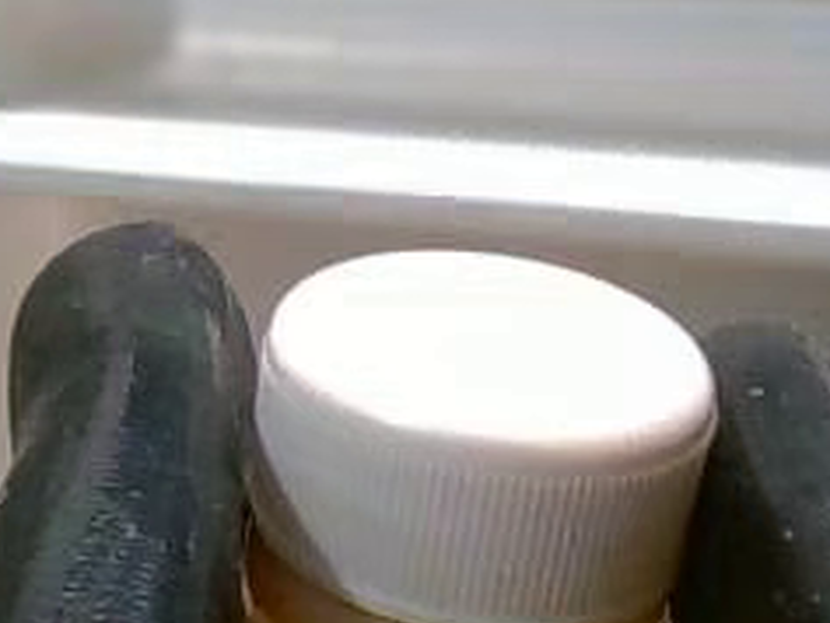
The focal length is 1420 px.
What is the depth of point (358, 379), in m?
0.079
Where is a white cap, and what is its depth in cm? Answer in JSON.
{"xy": [488, 425], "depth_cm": 7.6}
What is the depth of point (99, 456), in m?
0.072
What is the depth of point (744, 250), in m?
0.218
